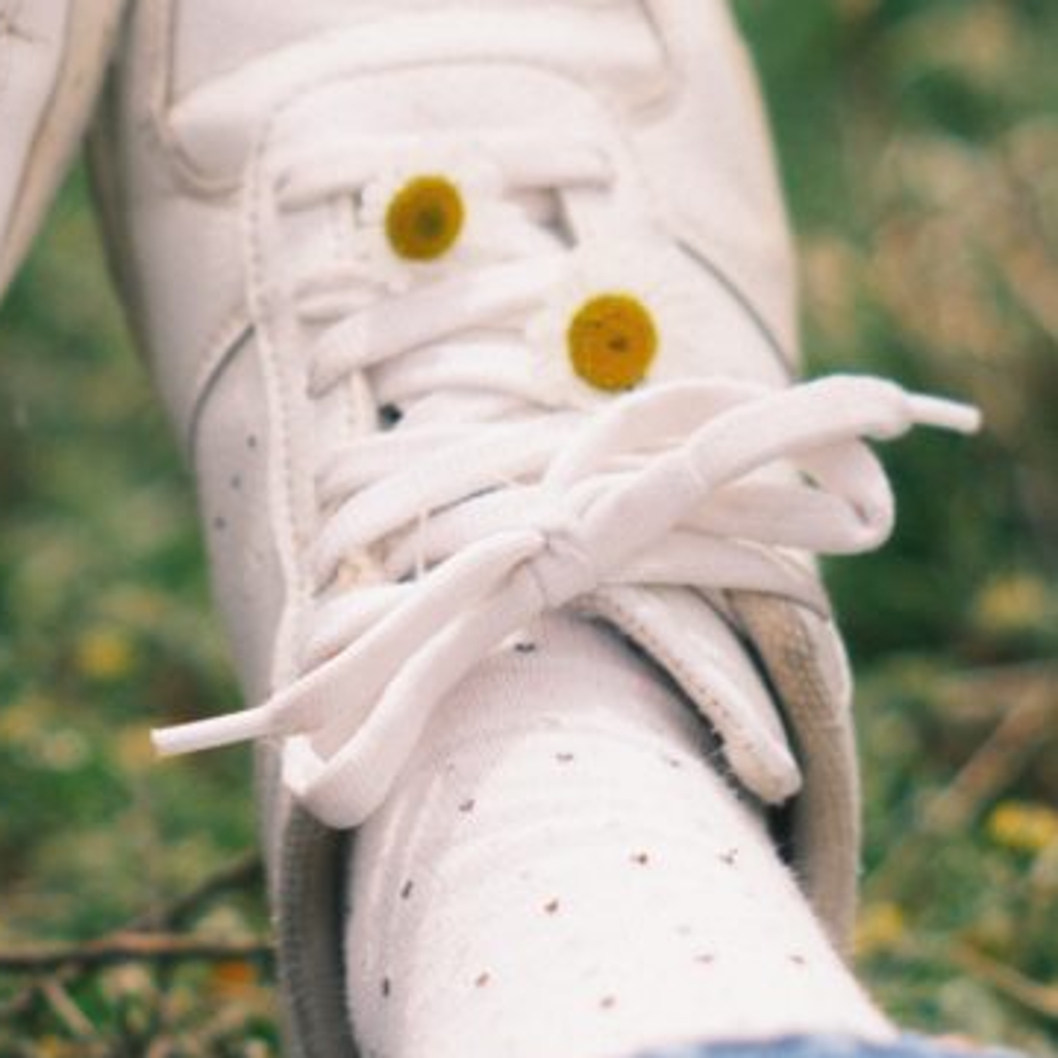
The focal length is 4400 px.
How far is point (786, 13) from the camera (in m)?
0.852
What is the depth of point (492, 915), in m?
0.565
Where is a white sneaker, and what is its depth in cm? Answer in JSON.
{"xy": [465, 260], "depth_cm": 67.4}
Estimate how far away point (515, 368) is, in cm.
65.5
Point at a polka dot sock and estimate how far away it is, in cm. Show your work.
Pixel: (574, 886)
Edge pixels: (354, 868), (818, 924)
Size in the image = √((818 − 354)² + (924 − 868)²) = 467 px
Physical size ≈ 6.1 cm
Depth = focal length × physical size / size in the image = 4400 × 6.1 / 467 = 57.5 cm
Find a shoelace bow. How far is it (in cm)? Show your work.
Pixel: (545, 492)
Edge pixels: (154, 736), (968, 407)
Size in the image = √((968 − 154)² + (736 − 407)²) = 878 px
Physical size ≈ 12.3 cm
Depth = focal length × physical size / size in the image = 4400 × 12.3 / 878 = 61.6 cm
